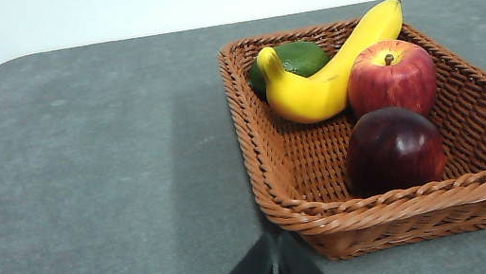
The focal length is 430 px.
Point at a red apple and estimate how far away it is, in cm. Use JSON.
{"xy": [394, 70], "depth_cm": 32.6}
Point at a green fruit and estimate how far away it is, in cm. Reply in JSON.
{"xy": [303, 59], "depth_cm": 40.8}
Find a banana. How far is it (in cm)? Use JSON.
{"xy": [314, 99], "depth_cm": 35.5}
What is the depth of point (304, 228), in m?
0.214
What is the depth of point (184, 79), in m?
0.536
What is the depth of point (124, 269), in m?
0.280
